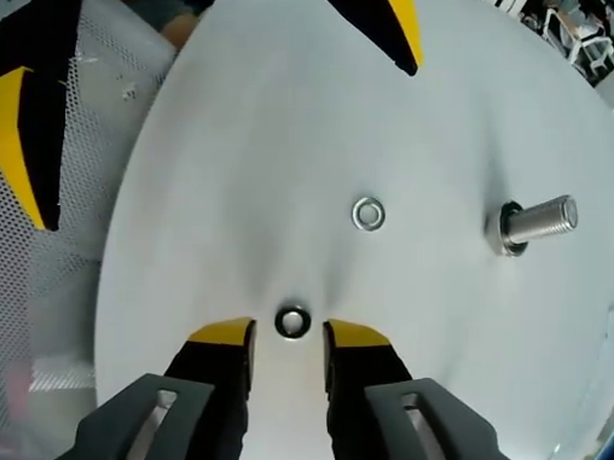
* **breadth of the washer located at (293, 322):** 2 cm.
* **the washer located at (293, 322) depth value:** 13 cm.
